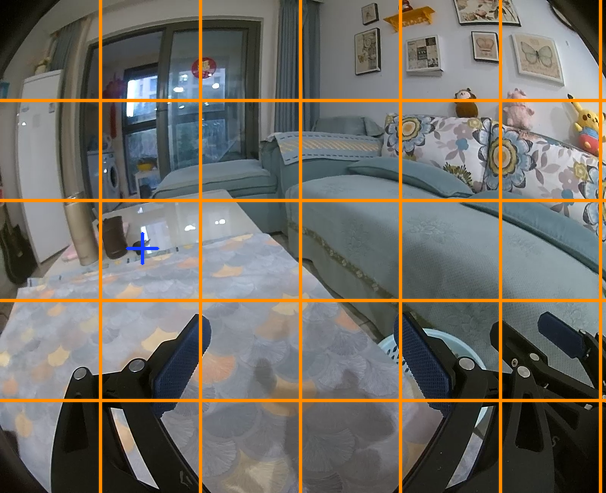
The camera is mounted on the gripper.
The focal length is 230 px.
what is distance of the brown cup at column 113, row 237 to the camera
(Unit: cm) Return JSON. {"answer_cm": 43.1}
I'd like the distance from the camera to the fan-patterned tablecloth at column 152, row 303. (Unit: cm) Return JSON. {"answer_cm": 31.0}
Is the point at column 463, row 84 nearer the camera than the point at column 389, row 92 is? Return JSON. {"answer": true}
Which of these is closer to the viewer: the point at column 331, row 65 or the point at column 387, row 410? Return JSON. {"answer": "point at column 387, row 410"}
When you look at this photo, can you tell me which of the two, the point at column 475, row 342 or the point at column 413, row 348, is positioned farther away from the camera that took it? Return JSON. {"answer": "point at column 475, row 342"}
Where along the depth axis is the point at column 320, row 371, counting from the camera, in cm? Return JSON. {"answer_cm": 22.8}
